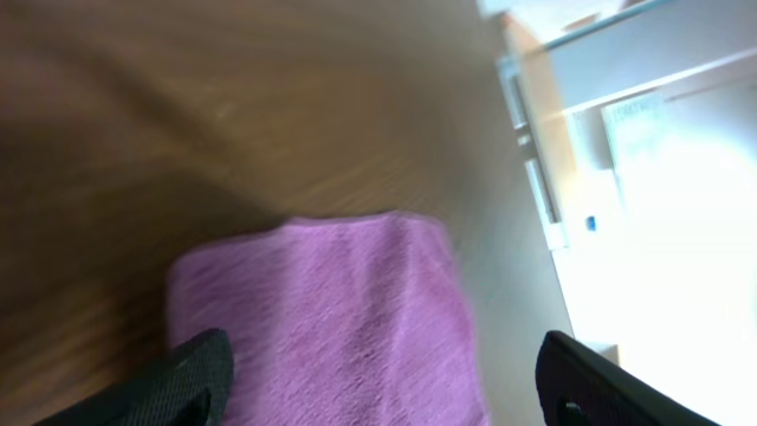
(1) Is the gripper to the left of the cloth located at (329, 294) in the image?
A. No B. Yes
Solution: A.
(2) At what distance from the camera does the cloth appear?
A. 408 mm B. 200 mm C. 48 mm D. 98 mm
Solution: B.
